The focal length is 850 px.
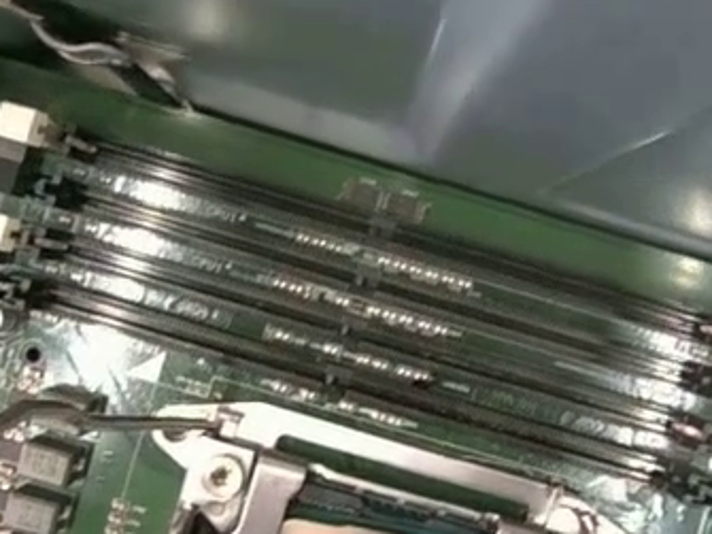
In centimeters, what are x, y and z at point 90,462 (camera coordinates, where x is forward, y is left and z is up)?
(17.2, 5.4, -4.0)

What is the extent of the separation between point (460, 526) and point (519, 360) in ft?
0.115

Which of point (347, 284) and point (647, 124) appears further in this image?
point (347, 284)

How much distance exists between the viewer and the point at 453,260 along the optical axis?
17.1 centimetres

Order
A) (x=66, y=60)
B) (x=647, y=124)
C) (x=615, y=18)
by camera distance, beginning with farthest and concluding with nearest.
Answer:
(x=66, y=60), (x=647, y=124), (x=615, y=18)

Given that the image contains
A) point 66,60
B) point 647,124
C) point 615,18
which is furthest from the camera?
point 66,60

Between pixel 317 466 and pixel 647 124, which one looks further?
pixel 317 466

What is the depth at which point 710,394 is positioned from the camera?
165mm

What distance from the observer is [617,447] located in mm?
171

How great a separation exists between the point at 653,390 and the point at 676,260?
0.027m

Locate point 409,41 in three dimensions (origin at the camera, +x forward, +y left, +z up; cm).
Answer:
(10.3, -0.7, 2.8)

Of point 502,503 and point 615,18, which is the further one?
point 502,503

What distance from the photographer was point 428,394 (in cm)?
17.1

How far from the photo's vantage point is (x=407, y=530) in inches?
6.60

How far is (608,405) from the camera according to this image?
0.171 m

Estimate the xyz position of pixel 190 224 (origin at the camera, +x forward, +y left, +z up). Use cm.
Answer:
(17.0, 3.3, 0.9)

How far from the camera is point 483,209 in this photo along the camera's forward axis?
6.75 inches

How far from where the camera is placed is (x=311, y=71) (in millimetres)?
137

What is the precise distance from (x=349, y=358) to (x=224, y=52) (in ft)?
0.214

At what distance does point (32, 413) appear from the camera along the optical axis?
0.557 ft

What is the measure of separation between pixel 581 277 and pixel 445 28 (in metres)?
0.091

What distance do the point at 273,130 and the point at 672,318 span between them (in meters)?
0.090

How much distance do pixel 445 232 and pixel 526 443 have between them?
1.80 inches
